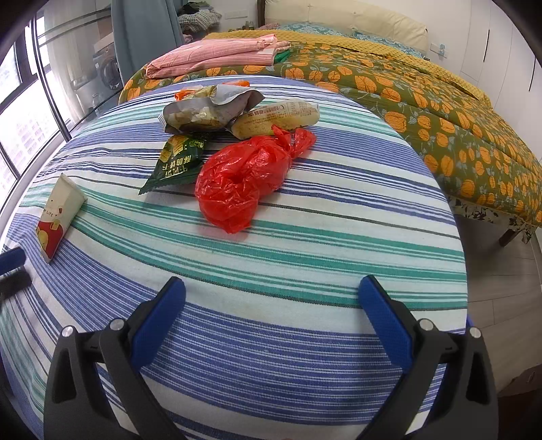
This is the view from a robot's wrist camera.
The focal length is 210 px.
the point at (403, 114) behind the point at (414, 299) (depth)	8.5 inches.
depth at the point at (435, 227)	5.2 inches.
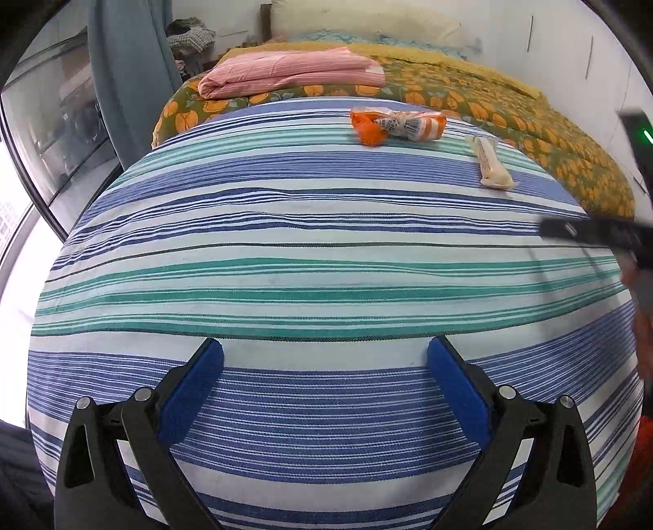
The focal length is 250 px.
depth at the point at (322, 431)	3.6 inches.
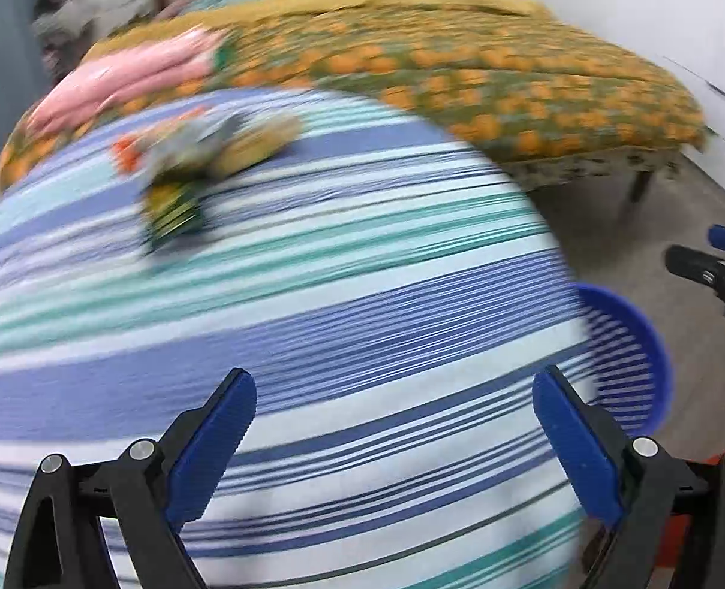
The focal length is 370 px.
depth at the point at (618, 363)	18.9 inches.
